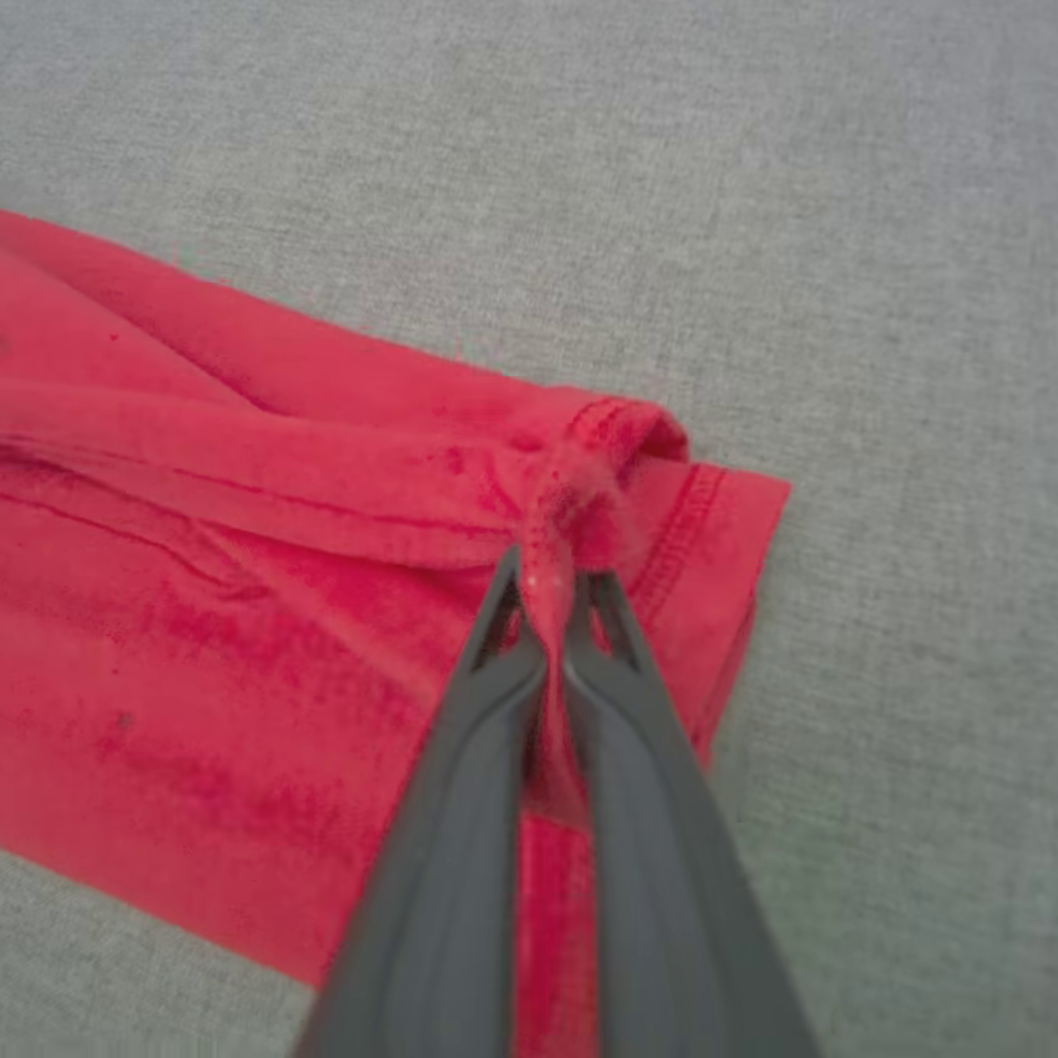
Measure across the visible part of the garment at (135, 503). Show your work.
True size: about 13.9 cm
Opposite edges: (26, 855), (205, 283)
Size in the image = sqrt((205 - 26)^2 + (855 - 283)^2) = 599 px
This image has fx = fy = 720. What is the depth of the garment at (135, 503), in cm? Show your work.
Depth = focal length * true size / size in the image = 720 * 13.9 / 599 = 16.7 cm
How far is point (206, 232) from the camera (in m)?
0.197
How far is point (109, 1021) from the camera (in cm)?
14.1
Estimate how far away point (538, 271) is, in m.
0.180
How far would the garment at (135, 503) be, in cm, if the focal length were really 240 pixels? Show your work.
Depth = focal length * true size / size in the image = 240 * 13.9 / 599 = 5.6 cm
